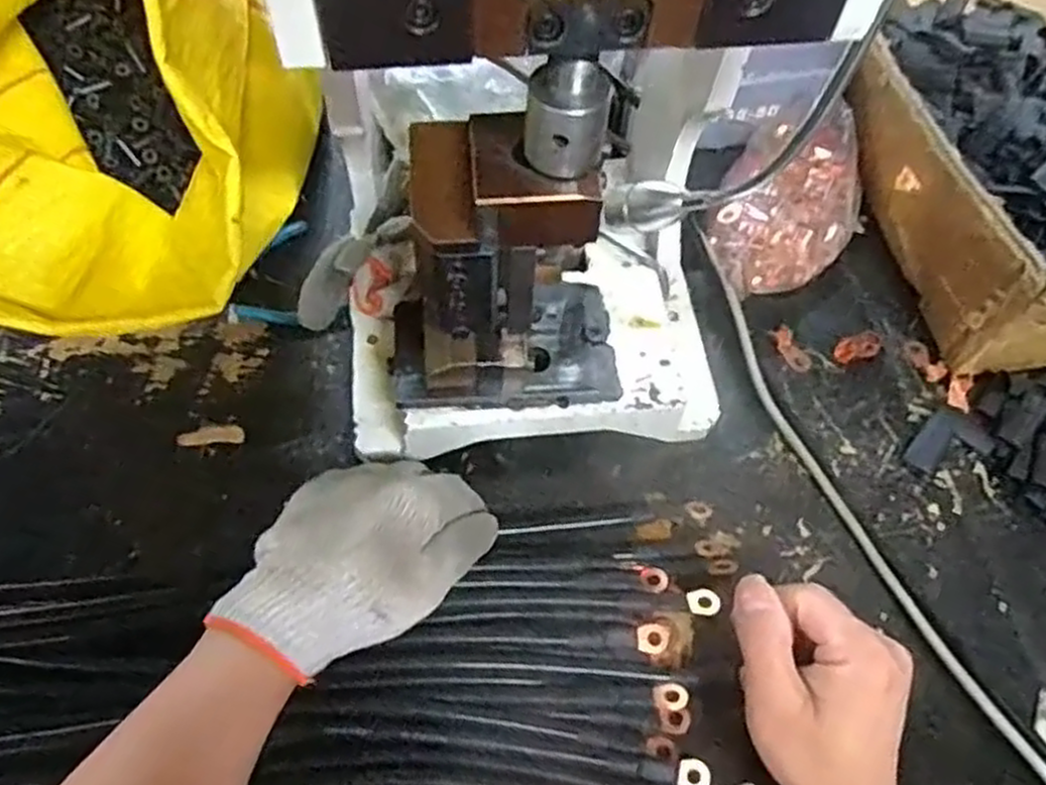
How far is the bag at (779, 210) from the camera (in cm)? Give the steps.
Opposite edges: (786, 108), (785, 293)
True size: about 13.6 cm
Size in pixels = sqrt((786 - 785)^2 + (293 - 108)^2) = 185 px
Focal length: about 780 px
Depth = focal length * true size / size in pixels = 780 * 13.6 / 185 = 57.3 cm
